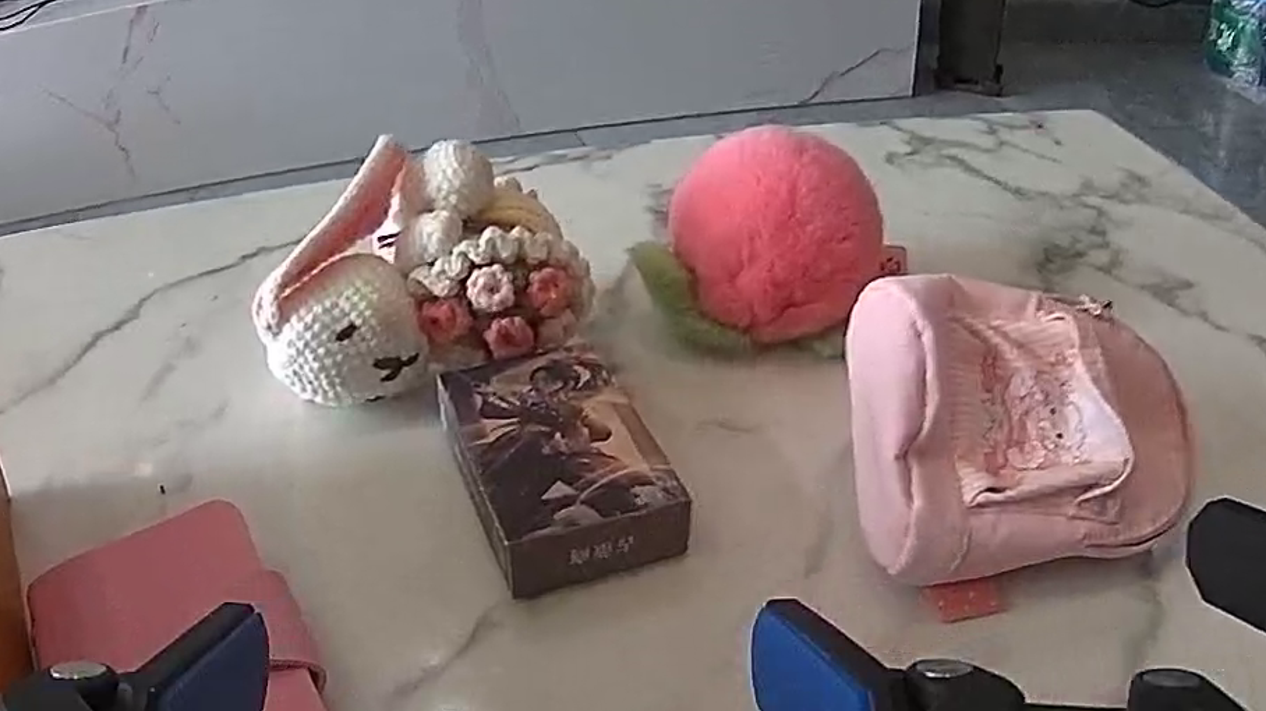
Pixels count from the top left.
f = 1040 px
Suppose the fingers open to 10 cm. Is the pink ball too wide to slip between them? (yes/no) No
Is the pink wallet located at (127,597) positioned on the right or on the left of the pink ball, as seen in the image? Left
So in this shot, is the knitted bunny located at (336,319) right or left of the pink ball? Left
